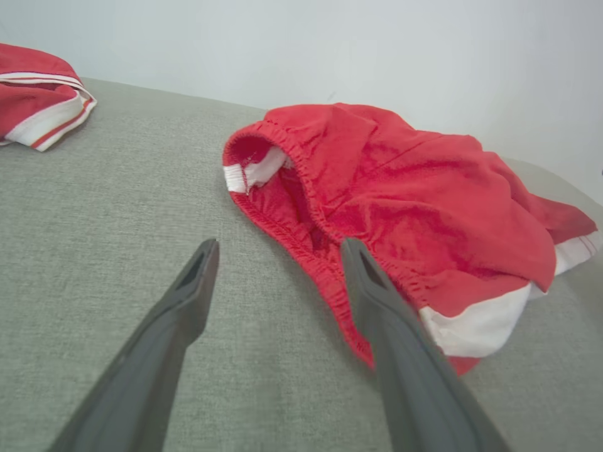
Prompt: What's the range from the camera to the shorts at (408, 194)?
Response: 22.7 cm.

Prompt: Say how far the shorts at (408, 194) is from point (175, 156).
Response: 18.9 cm.

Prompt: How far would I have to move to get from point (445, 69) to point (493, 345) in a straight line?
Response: 61.8 cm.

